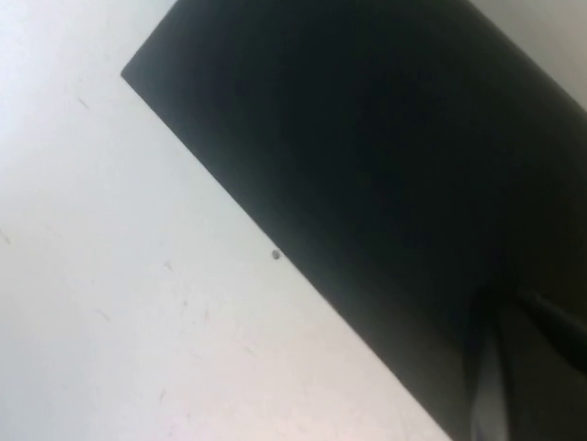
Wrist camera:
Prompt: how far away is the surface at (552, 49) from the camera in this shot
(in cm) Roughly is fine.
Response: 16 cm

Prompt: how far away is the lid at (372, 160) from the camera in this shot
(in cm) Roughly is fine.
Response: 17 cm

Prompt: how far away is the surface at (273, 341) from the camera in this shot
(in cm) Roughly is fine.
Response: 21 cm

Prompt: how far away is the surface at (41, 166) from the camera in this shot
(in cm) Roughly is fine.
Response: 25 cm

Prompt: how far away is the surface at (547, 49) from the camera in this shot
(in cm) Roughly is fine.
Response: 16 cm

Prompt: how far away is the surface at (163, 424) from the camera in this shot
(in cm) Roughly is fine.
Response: 24 cm

